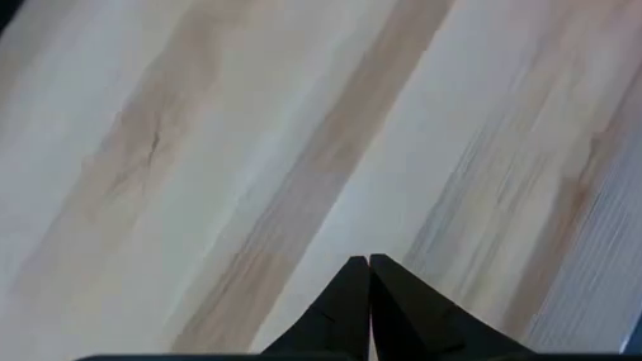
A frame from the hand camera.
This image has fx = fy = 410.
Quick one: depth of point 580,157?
About 20.3 centimetres.
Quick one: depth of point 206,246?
About 21.6 centimetres.
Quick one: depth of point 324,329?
About 6.4 centimetres.
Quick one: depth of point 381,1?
About 23.2 centimetres.
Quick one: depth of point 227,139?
About 22.6 centimetres.
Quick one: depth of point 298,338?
About 6.1 centimetres.
